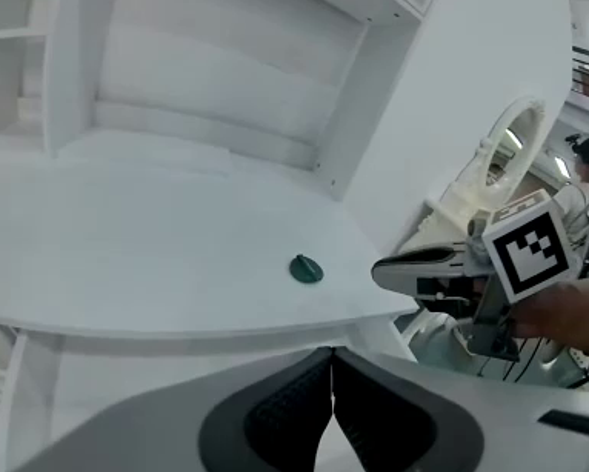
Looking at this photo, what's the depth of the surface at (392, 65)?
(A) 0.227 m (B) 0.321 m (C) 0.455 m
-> C
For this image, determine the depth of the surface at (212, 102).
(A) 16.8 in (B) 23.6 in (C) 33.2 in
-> B
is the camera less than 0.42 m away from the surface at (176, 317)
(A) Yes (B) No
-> A
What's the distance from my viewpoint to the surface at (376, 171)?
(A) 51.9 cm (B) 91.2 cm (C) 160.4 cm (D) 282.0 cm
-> B
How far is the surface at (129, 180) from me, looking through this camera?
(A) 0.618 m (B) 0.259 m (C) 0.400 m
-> C
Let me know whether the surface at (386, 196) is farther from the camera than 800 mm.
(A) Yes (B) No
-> A
